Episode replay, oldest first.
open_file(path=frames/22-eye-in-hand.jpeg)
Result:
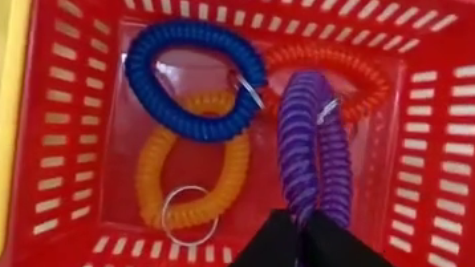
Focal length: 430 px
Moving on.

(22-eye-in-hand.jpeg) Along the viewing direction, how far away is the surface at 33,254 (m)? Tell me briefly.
Depth: 0.133 m.
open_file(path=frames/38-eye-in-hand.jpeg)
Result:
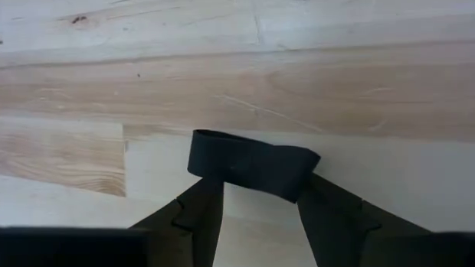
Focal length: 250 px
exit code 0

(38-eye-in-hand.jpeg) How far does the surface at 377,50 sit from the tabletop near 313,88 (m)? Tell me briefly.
About 0.026 m.
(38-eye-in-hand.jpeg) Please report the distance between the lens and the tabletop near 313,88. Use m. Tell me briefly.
Looks like 0.099 m.
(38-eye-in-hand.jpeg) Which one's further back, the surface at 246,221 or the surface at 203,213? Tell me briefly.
Probably the surface at 246,221.
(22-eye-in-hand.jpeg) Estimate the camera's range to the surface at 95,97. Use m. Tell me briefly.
Around 0.163 m.
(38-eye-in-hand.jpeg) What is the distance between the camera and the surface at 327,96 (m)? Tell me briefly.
Somewhere near 0.097 m.
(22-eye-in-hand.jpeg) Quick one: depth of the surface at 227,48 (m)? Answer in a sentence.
I'd say 0.168 m.
